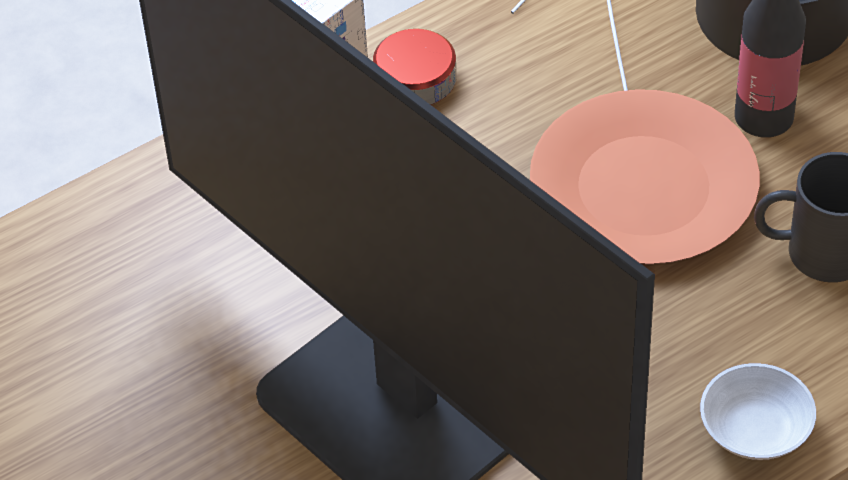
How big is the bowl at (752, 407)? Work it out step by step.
True size ≈ 10.1 cm
Edge pixels: (707, 385), (807, 435)
Size in the image = √((807 - 707)² + (435 - 385)²) = 112 px
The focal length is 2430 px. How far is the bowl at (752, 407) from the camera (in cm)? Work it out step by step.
Depth = focal length × true size / size in the image = 2430 × 10.1 / 112 = 219.1 cm
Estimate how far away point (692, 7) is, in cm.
255.2
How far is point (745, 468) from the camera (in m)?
2.19
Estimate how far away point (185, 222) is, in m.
2.39
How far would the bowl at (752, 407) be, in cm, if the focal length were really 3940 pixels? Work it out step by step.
Depth = focal length × true size / size in the image = 3940 × 10.1 / 112 = 355.3 cm
